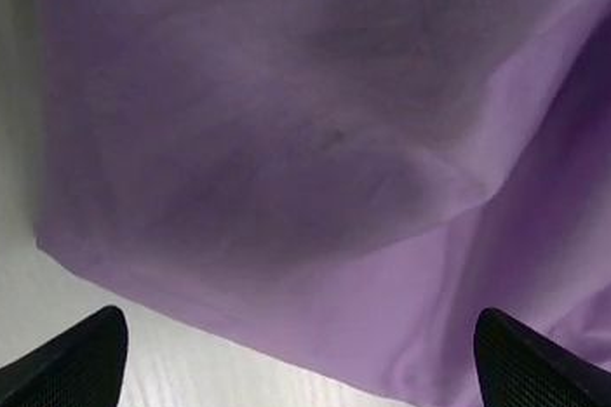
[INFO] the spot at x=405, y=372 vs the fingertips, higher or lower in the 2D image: lower
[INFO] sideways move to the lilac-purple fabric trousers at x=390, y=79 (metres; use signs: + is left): -0.016
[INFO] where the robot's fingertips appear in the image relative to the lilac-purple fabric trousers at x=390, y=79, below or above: below
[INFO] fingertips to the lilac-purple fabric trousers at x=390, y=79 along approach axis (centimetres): 0.7
